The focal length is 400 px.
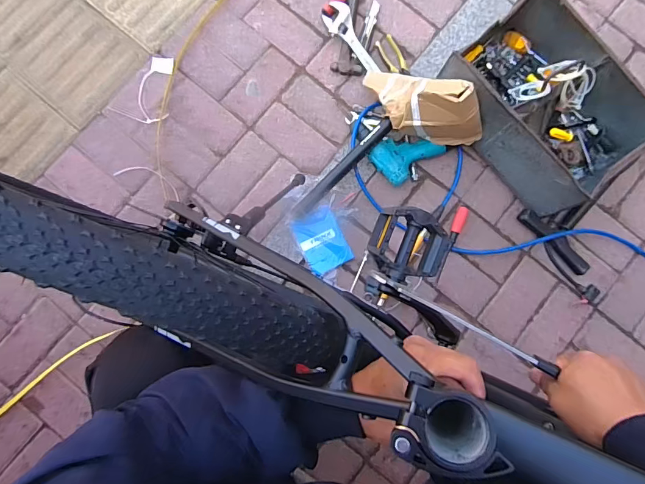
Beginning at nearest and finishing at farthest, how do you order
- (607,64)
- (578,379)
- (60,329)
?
(578,379) → (607,64) → (60,329)

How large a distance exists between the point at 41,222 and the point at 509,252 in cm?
92.0

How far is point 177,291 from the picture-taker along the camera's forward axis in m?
0.278

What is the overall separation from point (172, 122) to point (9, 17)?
0.458 m

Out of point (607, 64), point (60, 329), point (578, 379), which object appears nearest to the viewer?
point (578, 379)

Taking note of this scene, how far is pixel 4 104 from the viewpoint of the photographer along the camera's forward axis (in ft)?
3.158

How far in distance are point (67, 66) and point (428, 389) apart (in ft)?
3.606

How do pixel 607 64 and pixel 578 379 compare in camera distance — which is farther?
pixel 607 64

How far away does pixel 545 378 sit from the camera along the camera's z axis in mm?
467

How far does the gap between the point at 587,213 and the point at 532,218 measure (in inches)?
6.20

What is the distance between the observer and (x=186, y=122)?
0.951 metres

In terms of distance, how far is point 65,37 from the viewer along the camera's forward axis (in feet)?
3.128

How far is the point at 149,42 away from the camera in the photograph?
3.154 ft

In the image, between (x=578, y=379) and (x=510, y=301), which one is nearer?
(x=578, y=379)

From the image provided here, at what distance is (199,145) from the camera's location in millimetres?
948

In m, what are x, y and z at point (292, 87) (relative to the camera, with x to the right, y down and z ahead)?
(-0.073, -0.375, 0.977)

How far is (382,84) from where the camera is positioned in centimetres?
89.0

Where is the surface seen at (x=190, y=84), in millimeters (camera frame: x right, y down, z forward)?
(-315, -376, 961)

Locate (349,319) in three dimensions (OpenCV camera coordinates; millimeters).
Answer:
(21, 63, 325)

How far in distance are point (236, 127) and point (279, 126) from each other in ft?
0.338

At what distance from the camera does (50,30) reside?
0.956 metres

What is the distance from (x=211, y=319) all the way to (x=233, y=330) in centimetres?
1.9

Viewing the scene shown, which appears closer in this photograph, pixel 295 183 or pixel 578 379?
pixel 578 379
